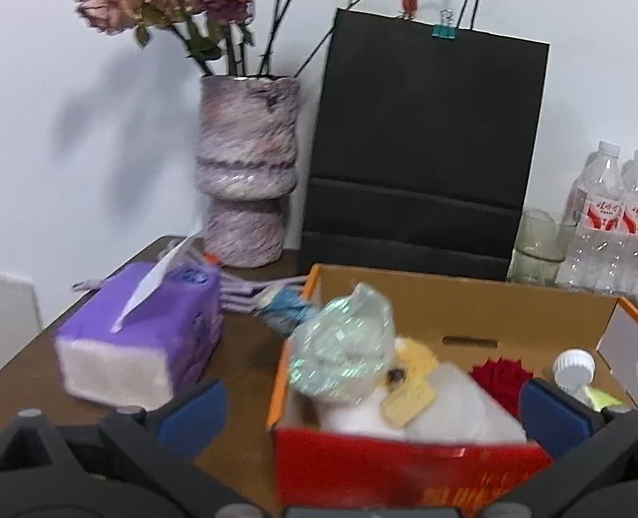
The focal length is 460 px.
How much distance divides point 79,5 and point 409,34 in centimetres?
36.3

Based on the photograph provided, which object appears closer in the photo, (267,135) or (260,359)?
(260,359)

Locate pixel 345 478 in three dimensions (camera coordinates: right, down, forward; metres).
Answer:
(0.012, 0.123, 0.237)

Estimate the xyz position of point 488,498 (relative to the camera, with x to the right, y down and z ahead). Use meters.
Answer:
(0.099, 0.145, 0.235)

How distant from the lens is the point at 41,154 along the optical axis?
707 mm

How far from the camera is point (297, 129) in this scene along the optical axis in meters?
0.604

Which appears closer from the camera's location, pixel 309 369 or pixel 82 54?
pixel 309 369

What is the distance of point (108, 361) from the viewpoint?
0.304 m

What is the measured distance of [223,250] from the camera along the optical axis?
0.588 meters

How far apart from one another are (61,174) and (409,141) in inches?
23.62

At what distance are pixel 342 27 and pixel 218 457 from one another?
44.5cm

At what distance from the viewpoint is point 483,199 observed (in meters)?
0.505

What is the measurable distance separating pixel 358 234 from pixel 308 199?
0.236ft

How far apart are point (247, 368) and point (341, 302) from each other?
161 mm

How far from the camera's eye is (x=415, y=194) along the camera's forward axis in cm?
52.0

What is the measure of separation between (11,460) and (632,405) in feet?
1.512

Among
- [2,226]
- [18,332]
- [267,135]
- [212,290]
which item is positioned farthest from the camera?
[18,332]

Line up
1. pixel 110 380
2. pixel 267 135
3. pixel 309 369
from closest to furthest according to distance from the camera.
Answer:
pixel 309 369, pixel 110 380, pixel 267 135

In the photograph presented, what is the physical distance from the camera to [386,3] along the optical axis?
52.3 centimetres

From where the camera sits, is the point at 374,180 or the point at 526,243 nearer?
the point at 374,180

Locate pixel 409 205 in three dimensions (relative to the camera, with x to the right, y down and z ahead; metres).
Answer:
(0.105, -0.063, 0.525)

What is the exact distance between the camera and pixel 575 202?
0.576m

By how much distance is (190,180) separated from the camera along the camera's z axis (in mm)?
680
